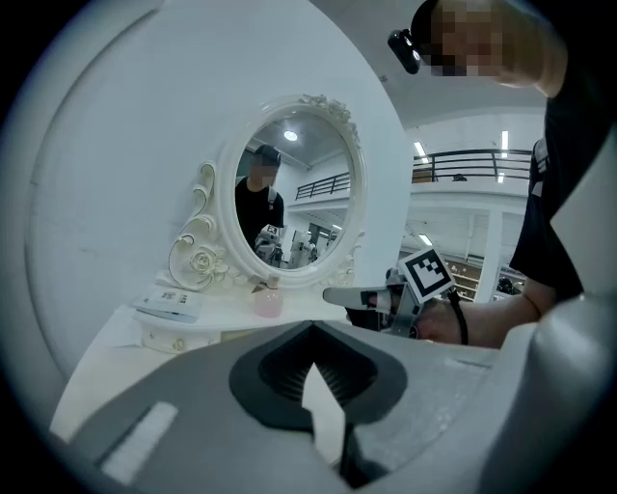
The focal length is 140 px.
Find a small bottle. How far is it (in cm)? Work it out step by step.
Position in the image: (268, 299)
Edges: (254, 297), (281, 297)
Span in pixels = 281 - 254 = 27 px
Real span ~ 6.9 cm
Distance from the camera = focal length * real span / span in pixels = 140 * 6.9 / 27 = 35.8 cm
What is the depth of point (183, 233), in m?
0.28
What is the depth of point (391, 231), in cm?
83.9
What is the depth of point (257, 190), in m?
0.39
